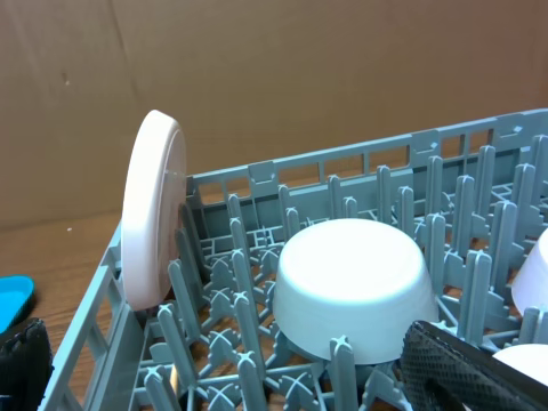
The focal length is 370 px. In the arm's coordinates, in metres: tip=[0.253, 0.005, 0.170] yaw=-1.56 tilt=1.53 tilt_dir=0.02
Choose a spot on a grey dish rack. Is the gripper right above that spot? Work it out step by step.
Grey dish rack: at (460, 227)
Going straight down, the gripper lands: below the picture
Offset right in the picture ≈ 0.204 m
Offset up in the picture ≈ 0.245 m
Picture right, in the arm's axes = (cos(yaw), sin(yaw)) = (cos(-1.56), sin(-1.56)) = (0.011, -1.000)
Picture up, in the arm's axes = (-sin(yaw), cos(yaw)) = (1.000, 0.011)
Move = offset right × picture right + offset up × picture up = 0.204 × (0.011, -1.000) + 0.245 × (1.000, 0.011) = (0.247, -0.201) m
Goal = tip + move = (0.253, 0.005) + (0.247, -0.201) = (0.500, -0.196) m
Distance to move = √(0.247² + (-0.201)²) = 0.318 m
Lined up (within 0.02 m)? 0.318 ≥ 0.02, so no
